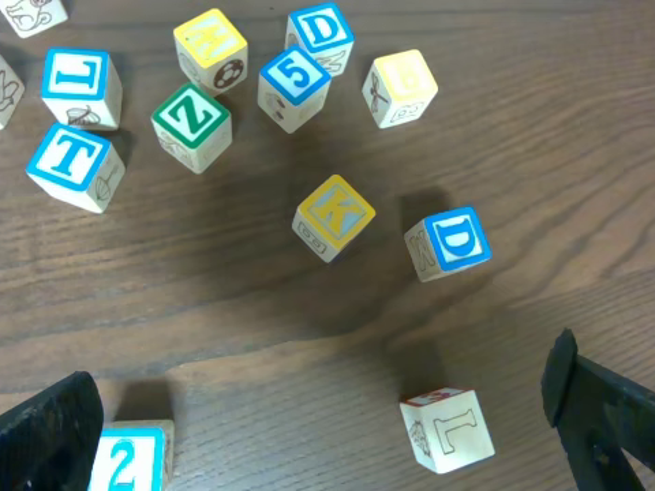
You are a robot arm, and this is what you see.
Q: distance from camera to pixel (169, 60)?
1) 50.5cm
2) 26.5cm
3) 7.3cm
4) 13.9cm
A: 2) 26.5cm
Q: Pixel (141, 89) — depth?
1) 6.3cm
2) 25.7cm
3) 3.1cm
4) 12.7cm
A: 2) 25.7cm
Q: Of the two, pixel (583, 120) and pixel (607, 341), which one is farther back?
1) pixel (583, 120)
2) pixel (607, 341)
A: 1) pixel (583, 120)
